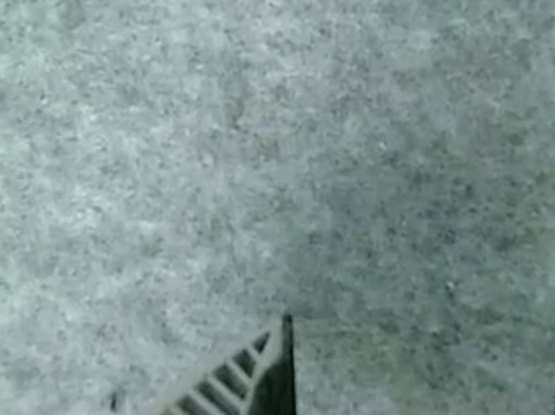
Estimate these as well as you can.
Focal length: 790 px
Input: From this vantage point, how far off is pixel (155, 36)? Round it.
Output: 16 centimetres, roughly.
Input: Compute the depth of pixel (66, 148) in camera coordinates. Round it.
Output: Looks like 16 centimetres.
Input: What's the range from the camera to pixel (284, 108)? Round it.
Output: Looks like 16 centimetres.
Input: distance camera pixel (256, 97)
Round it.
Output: 16 centimetres from the camera.
